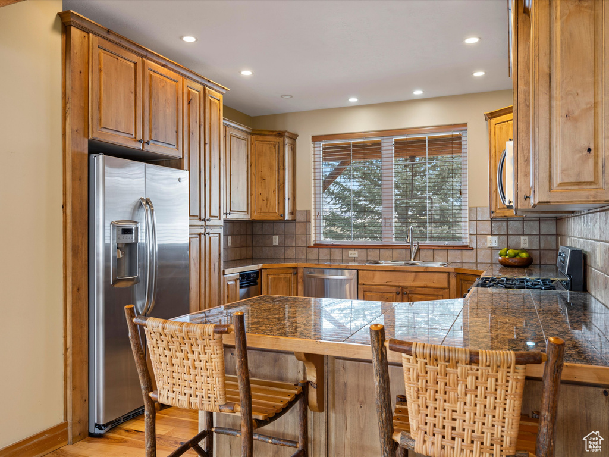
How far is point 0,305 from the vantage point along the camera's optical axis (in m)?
2.32

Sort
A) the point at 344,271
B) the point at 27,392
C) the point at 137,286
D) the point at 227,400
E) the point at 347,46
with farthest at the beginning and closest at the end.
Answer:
the point at 344,271 > the point at 347,46 > the point at 137,286 > the point at 27,392 > the point at 227,400

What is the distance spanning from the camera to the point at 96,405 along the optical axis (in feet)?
8.82

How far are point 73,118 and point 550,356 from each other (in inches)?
105

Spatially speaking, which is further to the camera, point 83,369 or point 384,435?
point 83,369

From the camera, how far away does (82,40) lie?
2.67m

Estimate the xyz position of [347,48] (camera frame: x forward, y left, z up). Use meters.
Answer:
(3.46, -0.33, 1.39)

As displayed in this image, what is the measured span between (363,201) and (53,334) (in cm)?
341

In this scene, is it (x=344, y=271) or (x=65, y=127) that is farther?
(x=344, y=271)

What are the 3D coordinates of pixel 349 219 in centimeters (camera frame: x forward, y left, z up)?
(516, -52, 11)

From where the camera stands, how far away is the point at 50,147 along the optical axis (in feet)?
8.49

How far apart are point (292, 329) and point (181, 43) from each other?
2613 mm

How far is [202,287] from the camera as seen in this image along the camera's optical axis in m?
3.69

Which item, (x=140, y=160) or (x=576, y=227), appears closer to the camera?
(x=576, y=227)

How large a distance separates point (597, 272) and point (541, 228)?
7.26 ft

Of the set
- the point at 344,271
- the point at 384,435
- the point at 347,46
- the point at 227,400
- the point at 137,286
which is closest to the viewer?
the point at 384,435

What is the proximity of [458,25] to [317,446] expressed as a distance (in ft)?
9.22

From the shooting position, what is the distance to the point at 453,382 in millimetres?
1044

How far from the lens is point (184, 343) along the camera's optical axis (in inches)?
54.9

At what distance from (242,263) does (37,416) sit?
2436 millimetres

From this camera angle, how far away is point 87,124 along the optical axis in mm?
2695

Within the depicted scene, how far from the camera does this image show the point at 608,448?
51.9 inches

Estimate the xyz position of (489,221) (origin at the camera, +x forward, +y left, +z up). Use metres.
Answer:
(4.53, -1.87, 0.07)
